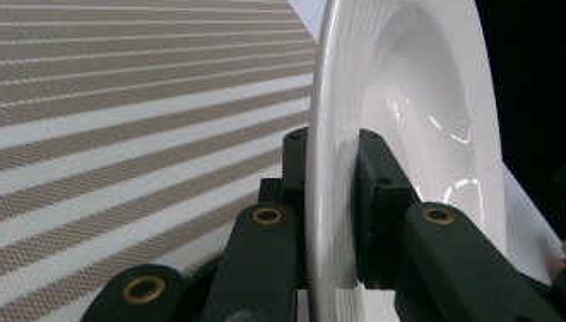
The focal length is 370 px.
Q1. Measure the straight-line distance from the spot at (x=144, y=12) to the placemat at (x=84, y=77). Reply in plain English.
A1. I'd say 79 millimetres.

Q2. What's the depth of the spot at (x=81, y=17) in this frame? Reply in plain English.
A2. It's about 235 millimetres away.

Q3. I want to know how far the placemat at (x=84, y=77) is from the camera. Reply in plain English.
A3. Roughly 217 millimetres from the viewpoint.

Q4. Which is at a greater distance from the camera, the spot at (x=122, y=172) or the spot at (x=440, y=47)? Reply in plain English.
A4. I'd go with the spot at (x=122, y=172).

Q5. In terms of distance to the camera, which is greater: the spot at (x=176, y=201) or the spot at (x=144, y=12)? Reply in plain English.
A5. The spot at (x=144, y=12) is further away.

Q6. How far away from the viewer does the spot at (x=248, y=180) sit? Reply in plain English.
A6. Roughly 248 millimetres from the viewpoint.

Q7. What's the depth of the spot at (x=93, y=79) in this frame? Reply in plain English.
A7. It's 219 millimetres away.

